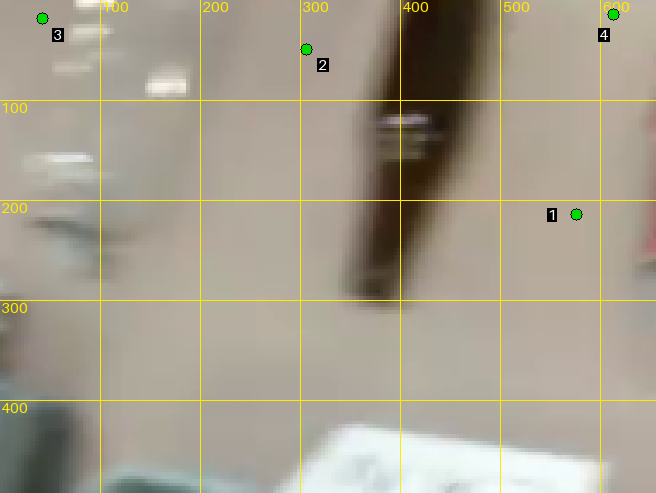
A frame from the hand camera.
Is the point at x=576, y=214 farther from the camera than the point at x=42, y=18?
No
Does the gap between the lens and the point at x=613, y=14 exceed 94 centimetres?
No
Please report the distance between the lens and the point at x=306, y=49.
55.8 centimetres
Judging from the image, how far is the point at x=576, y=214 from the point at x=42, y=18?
38.0 centimetres
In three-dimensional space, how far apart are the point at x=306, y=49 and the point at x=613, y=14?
18.7 centimetres
